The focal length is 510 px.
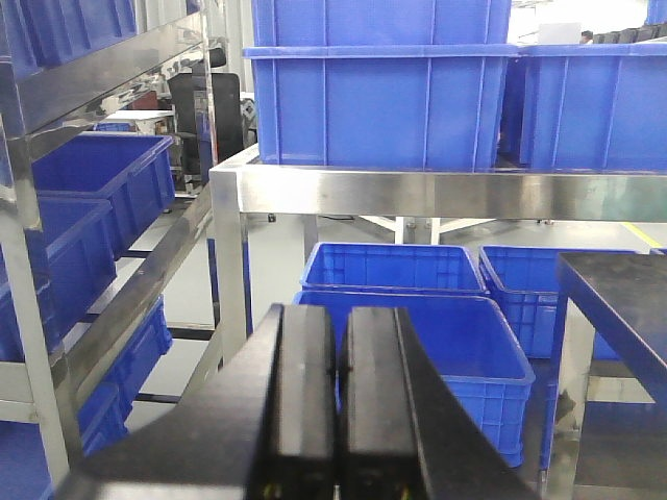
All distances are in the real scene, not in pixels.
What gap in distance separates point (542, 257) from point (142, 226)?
0.990 m

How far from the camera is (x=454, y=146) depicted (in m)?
0.679

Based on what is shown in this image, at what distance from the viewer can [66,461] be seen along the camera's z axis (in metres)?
0.779

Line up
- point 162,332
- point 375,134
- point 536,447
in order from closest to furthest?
point 375,134 → point 536,447 → point 162,332

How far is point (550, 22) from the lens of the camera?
745mm

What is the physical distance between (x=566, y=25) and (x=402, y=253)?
2.535 ft

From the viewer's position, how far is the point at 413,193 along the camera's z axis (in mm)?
640

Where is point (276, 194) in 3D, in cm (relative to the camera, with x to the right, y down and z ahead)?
(-6.1, -4.2, 66.0)

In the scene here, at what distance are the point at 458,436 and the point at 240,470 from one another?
0.030 m

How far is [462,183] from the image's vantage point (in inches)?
24.80

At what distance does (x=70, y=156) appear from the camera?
4.599 ft

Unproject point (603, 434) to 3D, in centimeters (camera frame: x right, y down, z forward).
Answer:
(48.5, 36.3, 90.5)

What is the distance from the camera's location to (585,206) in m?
0.623

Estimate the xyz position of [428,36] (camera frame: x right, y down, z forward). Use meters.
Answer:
(0.128, -0.235, 0.641)

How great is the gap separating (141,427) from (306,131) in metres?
0.647

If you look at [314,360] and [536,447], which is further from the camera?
[536,447]

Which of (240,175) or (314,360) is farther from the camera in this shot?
(240,175)

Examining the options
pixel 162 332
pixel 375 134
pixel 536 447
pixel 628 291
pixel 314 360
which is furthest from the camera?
pixel 162 332

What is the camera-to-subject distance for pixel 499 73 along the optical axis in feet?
2.117

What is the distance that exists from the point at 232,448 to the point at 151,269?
3.342ft

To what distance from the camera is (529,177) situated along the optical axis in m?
0.619

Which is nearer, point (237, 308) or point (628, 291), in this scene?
point (628, 291)

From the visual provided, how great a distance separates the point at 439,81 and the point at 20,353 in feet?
2.344
